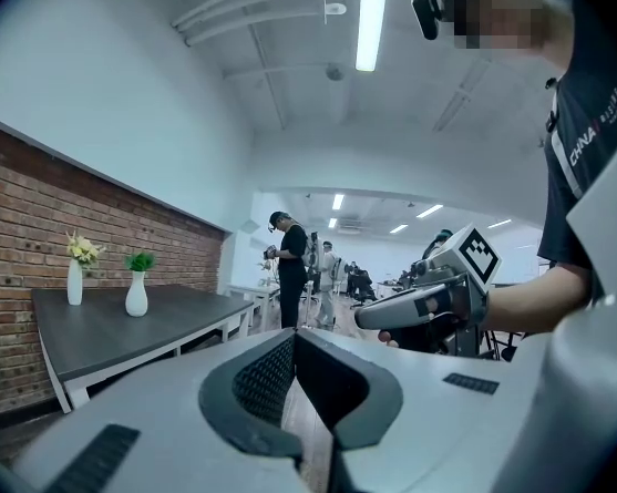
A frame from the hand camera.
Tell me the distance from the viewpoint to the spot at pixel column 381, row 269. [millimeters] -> roughly 5132 mm
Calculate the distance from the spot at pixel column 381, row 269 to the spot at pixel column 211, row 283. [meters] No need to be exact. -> roughly 4.84 m
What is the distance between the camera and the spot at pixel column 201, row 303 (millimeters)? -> roughly 950 mm
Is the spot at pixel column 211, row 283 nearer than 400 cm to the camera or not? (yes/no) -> yes
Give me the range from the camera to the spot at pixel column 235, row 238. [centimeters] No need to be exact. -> roughly 208 cm
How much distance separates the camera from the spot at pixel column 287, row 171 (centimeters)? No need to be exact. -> roughly 222 cm
